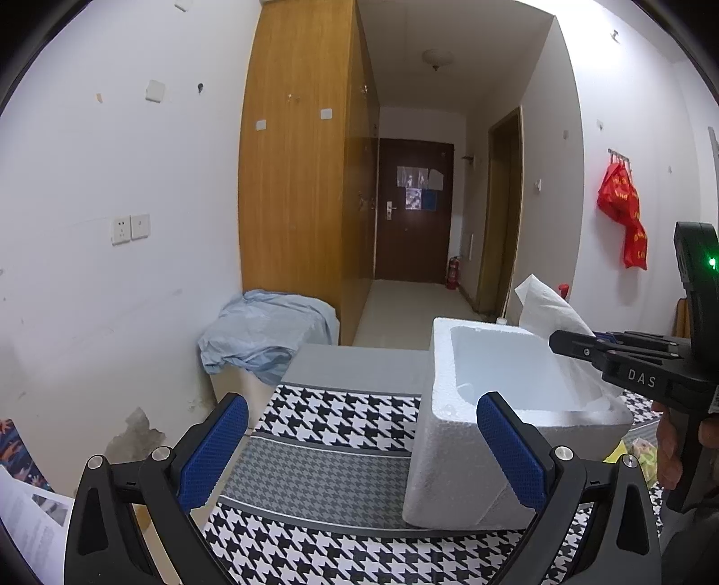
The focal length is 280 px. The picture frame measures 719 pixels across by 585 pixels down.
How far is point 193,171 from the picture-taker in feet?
2.966

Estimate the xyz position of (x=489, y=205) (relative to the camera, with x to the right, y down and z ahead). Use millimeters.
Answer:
(1291, -1085, 2447)

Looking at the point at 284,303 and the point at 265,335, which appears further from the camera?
the point at 284,303

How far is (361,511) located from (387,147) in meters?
3.961

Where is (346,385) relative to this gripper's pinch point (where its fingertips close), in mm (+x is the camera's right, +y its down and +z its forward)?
(-26, 86, 323)

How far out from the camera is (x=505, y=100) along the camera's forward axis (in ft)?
5.585

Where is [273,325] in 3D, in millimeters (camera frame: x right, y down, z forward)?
(-395, 54, 1201)

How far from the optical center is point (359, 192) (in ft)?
6.236

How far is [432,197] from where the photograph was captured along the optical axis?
348.8 cm

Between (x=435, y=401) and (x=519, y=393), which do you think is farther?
(x=519, y=393)

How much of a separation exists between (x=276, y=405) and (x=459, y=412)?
309 mm

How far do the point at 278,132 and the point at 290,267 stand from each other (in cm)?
74.1

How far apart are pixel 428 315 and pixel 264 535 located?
8.918 feet

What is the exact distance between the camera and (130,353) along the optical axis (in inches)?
27.40

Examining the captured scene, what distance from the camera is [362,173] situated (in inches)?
78.67

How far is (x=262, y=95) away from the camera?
1083mm

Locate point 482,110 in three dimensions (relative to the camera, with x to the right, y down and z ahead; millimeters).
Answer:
(1393, -2332, 2339)

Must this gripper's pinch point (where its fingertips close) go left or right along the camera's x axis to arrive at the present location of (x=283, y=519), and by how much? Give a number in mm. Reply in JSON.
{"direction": "left", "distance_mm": 80}

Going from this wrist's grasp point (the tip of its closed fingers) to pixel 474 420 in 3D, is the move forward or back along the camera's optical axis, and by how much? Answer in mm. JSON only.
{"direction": "forward", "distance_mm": 22}

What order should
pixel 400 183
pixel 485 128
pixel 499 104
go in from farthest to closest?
pixel 400 183
pixel 485 128
pixel 499 104

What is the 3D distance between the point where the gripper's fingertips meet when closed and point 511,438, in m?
0.074

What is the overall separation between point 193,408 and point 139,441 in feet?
1.209

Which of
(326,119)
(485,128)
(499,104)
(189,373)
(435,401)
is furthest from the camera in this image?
(485,128)

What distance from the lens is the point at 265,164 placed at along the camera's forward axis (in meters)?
1.235

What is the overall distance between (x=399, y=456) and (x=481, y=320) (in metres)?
2.631

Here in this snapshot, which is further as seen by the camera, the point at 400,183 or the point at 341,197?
the point at 400,183

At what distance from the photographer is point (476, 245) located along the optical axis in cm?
292.7
